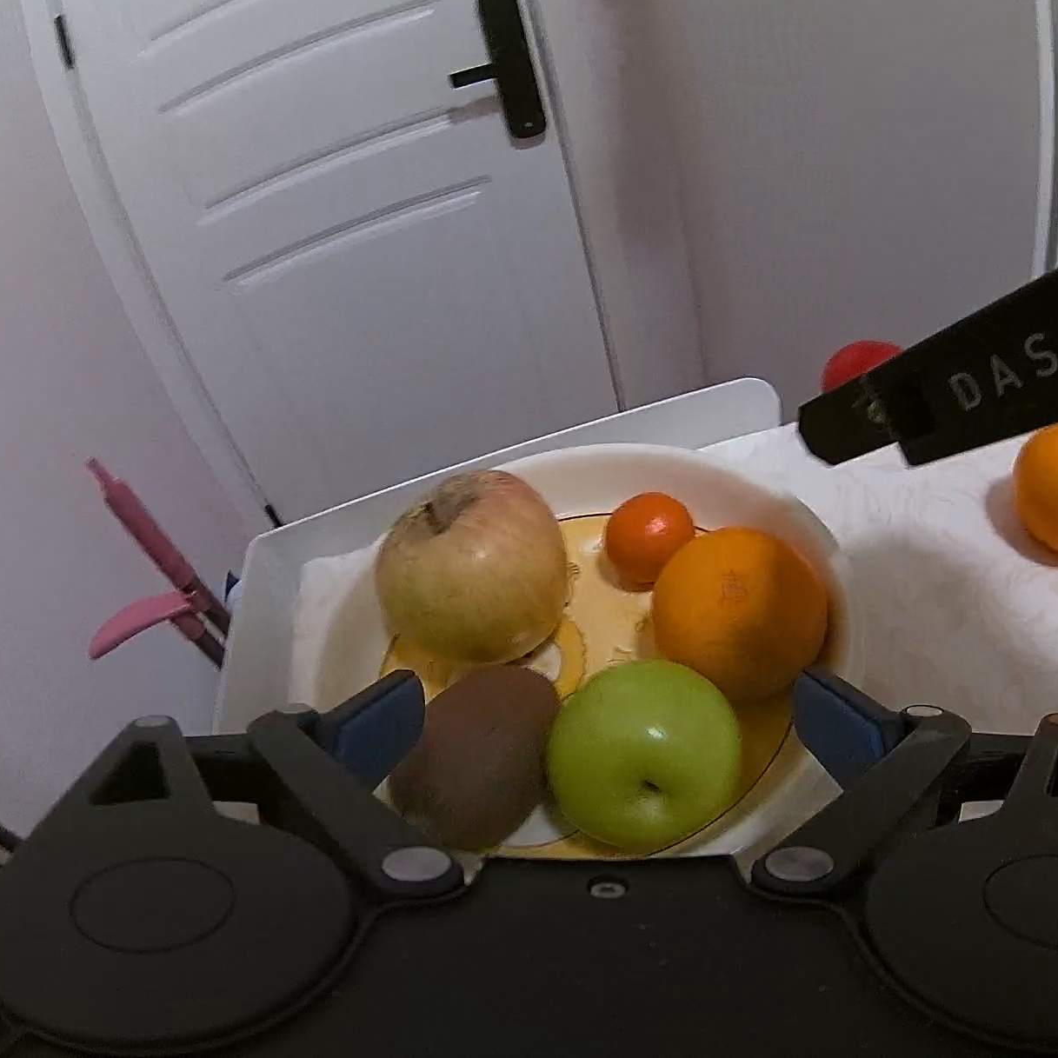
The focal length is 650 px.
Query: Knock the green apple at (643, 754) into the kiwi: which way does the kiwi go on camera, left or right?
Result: Left
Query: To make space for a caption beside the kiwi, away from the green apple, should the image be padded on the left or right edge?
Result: Left
